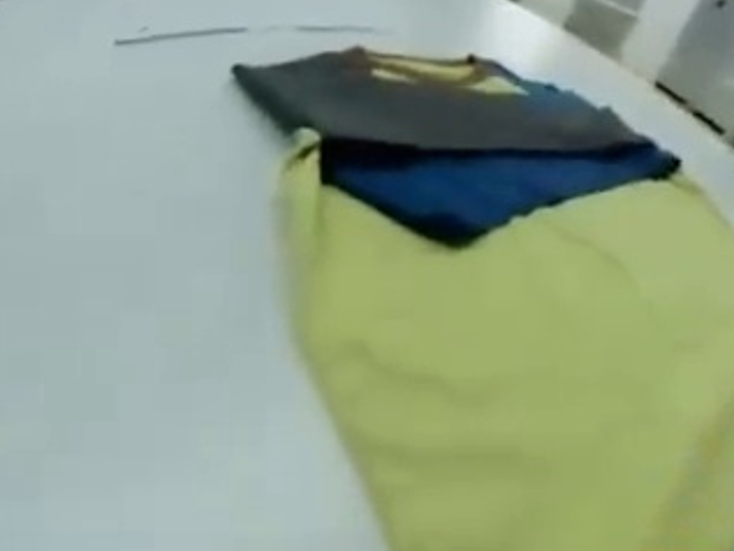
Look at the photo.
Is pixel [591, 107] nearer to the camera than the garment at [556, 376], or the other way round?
the garment at [556, 376]
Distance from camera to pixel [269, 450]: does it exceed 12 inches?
no
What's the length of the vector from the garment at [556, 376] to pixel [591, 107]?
~341 millimetres
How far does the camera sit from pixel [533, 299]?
~203 millimetres
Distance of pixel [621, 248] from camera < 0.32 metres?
yes
